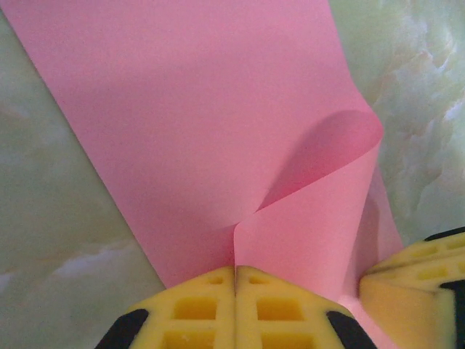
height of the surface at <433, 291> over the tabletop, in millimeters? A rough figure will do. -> 35
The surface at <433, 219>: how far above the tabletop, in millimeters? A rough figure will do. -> 0
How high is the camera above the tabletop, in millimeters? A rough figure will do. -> 84
